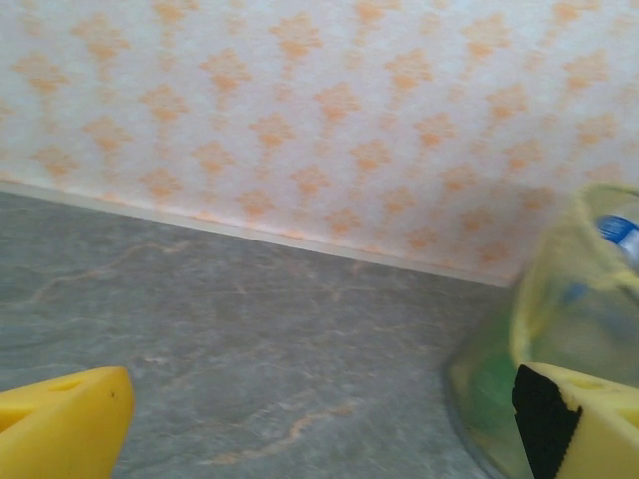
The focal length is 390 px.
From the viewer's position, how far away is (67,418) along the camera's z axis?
7.4cm

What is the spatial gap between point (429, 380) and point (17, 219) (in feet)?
1.896

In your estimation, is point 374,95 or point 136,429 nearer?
point 136,429

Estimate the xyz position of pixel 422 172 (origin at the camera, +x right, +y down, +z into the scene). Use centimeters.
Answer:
(16.0, -10.1, 58.2)

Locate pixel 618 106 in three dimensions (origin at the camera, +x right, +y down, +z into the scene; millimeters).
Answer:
(405, -179, 519)

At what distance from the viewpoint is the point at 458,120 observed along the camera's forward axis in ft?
1.729

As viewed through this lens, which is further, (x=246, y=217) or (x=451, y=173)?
(x=246, y=217)

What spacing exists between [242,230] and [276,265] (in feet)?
0.296

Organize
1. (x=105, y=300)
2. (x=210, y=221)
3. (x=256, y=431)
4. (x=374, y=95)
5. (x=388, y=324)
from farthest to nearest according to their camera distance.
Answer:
(x=210, y=221) > (x=388, y=324) > (x=374, y=95) > (x=105, y=300) > (x=256, y=431)

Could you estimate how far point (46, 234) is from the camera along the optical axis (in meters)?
0.502

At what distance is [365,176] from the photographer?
584mm

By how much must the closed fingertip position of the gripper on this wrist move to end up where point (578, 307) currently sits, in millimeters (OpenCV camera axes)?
(209, 19, 216)

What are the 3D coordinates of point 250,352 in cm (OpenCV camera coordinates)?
(-7.7, 13.4, 46.7)

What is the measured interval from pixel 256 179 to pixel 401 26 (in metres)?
0.277

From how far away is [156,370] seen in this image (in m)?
0.420

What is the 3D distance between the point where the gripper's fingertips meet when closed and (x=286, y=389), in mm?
380

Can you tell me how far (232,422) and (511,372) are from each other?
0.956ft

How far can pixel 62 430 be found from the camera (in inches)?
2.87

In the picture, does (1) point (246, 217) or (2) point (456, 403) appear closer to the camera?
(2) point (456, 403)

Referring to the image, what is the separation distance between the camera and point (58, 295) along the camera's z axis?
1.470ft

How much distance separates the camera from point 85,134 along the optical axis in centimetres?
52.4

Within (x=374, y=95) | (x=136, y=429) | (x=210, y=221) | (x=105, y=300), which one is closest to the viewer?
(x=136, y=429)

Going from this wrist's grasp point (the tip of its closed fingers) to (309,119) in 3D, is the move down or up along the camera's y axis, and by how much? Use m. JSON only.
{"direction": "up", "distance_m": 0.196}

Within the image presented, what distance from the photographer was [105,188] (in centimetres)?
58.2

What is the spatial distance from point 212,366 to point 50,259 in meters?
0.243

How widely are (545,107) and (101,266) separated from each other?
0.613 m

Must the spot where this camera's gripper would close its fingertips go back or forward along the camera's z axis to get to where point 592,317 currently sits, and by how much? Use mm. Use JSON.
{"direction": "forward", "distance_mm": 206}
